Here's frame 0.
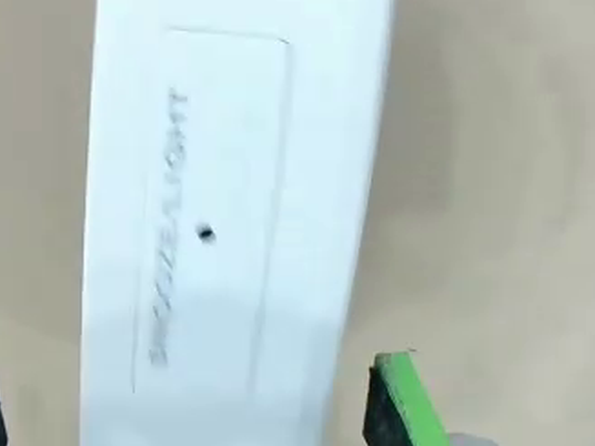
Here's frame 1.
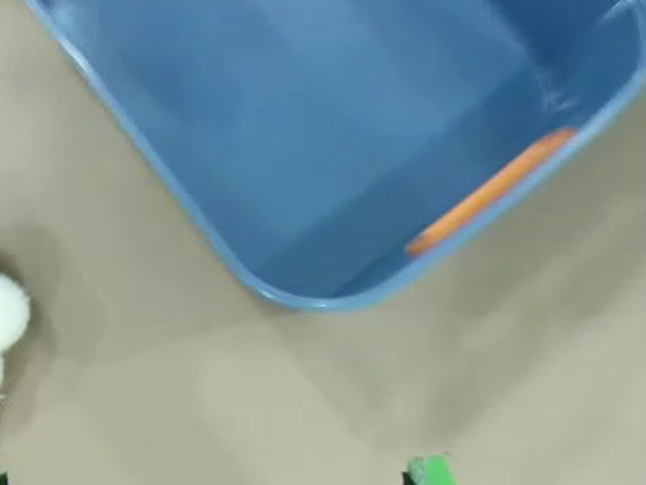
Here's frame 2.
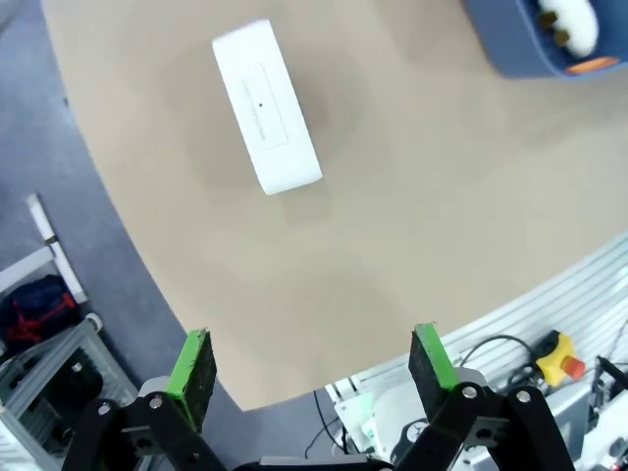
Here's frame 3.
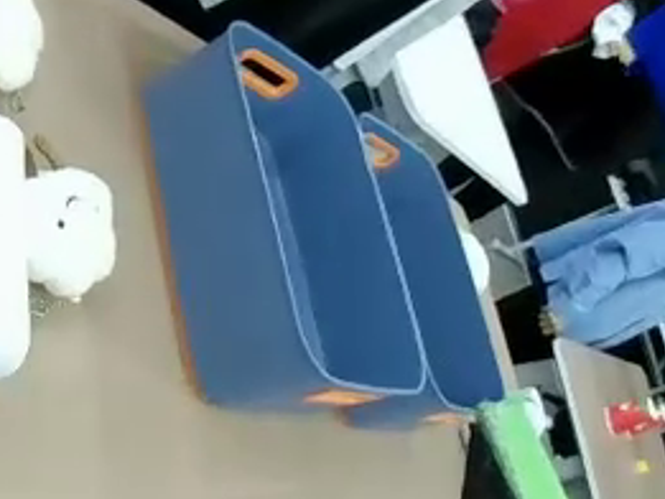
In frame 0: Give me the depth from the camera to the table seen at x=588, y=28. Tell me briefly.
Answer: Roughly 18.6 cm.
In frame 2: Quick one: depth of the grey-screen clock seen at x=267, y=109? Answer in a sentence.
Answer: The camera is 24.8 cm from the grey-screen clock seen at x=267, y=109.
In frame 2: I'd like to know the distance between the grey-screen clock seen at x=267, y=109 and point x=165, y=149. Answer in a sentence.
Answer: They're about 13.2 cm apart.
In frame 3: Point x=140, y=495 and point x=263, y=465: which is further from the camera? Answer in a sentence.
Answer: I'd go with point x=263, y=465.
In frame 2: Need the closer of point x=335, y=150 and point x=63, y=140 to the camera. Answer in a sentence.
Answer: It looks like point x=335, y=150 is nearer.
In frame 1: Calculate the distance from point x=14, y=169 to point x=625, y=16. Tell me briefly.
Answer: Looks like 28.6 cm.
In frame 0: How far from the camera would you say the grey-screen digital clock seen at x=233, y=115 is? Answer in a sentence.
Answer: The depth is 10.5 cm.
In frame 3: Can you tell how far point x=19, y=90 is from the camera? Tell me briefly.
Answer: About 52.8 cm from the camera.
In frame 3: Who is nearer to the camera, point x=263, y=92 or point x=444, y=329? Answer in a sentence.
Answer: I'd say point x=263, y=92.
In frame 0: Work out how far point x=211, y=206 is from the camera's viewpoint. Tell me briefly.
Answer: 10.8 cm.
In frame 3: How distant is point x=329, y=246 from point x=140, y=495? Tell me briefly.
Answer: Straight line: 32.7 cm.
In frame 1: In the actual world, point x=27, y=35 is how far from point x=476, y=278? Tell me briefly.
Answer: Around 25.4 cm, point to point.
